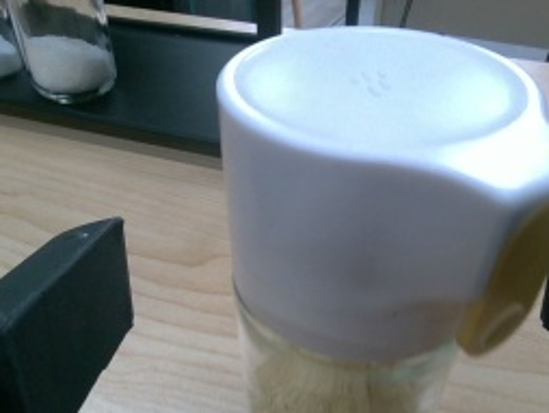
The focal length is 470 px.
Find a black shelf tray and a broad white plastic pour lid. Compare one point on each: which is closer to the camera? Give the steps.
Black shelf tray: pixel (158, 111), depth ≈ 32.8 cm
Broad white plastic pour lid: pixel (405, 174), depth ≈ 6.4 cm
Depths: 6.4 < 32.8
Closer to the camera: broad white plastic pour lid
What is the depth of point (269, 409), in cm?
12.9
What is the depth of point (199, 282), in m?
0.219
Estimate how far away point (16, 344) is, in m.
0.060
